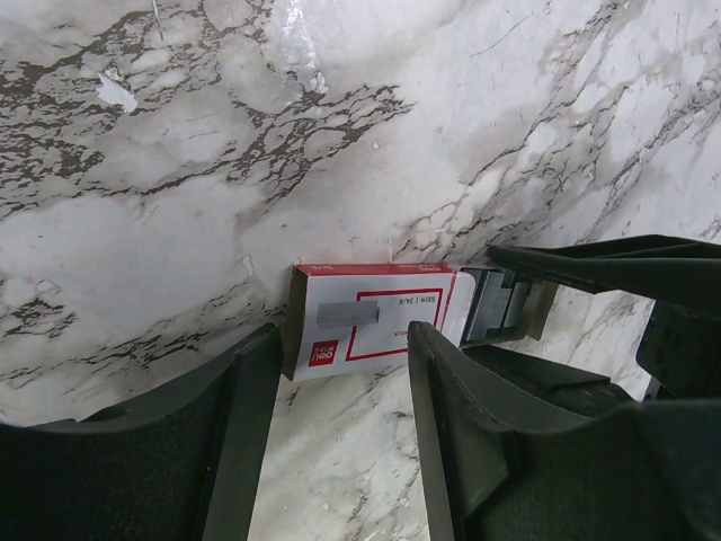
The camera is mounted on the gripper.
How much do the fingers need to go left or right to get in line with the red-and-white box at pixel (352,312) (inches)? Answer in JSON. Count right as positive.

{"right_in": 0.1}

